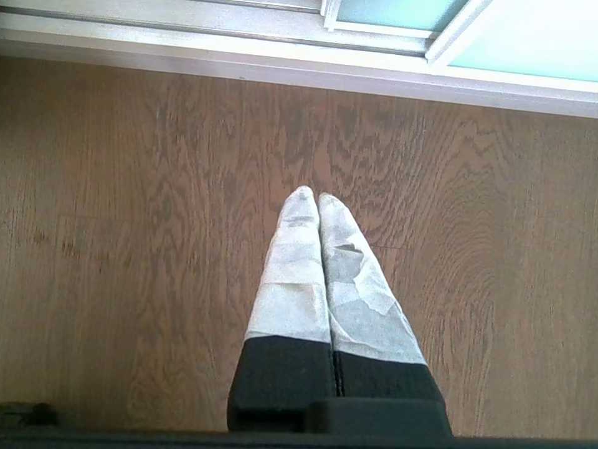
camera range to pixel (x=587, y=400): 617 mm
distance between pixel (x=587, y=400) and pixel (x=88, y=207): 787 mm
pixel (x=308, y=141) distance from pixel (x=585, y=73): 343 mm
viewer distance to pixel (x=593, y=151): 608 mm
